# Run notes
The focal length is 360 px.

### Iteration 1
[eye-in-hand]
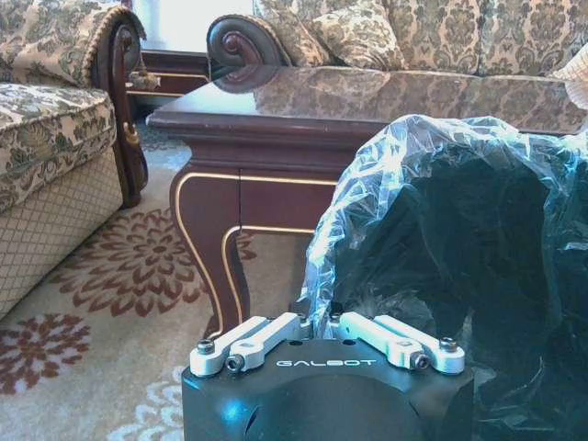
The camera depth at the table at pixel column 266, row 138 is 52 cm.
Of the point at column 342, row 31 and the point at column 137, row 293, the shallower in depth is the point at column 137, row 293.
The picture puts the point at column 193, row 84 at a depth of 166 cm.

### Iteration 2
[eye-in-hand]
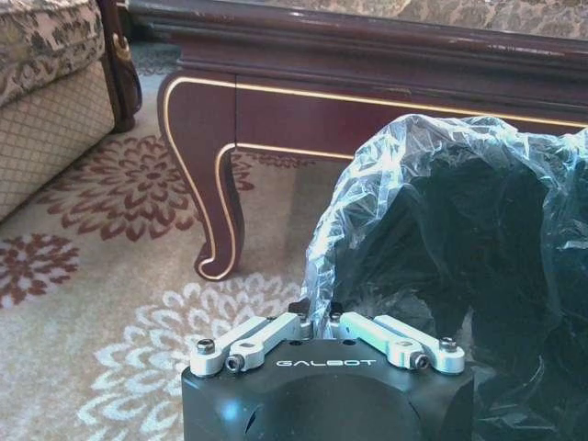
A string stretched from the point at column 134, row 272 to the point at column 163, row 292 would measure 9 cm.
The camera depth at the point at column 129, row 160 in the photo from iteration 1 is 123 cm.
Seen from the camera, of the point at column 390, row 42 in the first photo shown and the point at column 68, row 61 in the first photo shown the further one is the point at column 390, row 42 in the first photo shown.
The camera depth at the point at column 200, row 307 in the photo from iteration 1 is 93 cm.
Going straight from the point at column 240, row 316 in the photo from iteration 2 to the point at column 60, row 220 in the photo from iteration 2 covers 54 cm.
